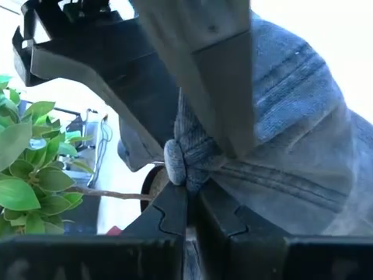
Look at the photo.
If you measured straight from the grey top button at <174, 161> to the crown at <197, 180> with a ruler, what would you get? approximately 0.011 m
I'm trying to figure out if pixel <339, 54> or pixel <279, 71> is closer to the camera. Which? pixel <279, 71>
Tell me the distance from the viewpoint to the crown at <197, 180>. approximately 0.093 m
how far away is the grey top button at <174, 161> from the camera in this shot approximately 0.093 m
Estimate the distance between the camera and pixel <240, 122>. approximately 0.084 m
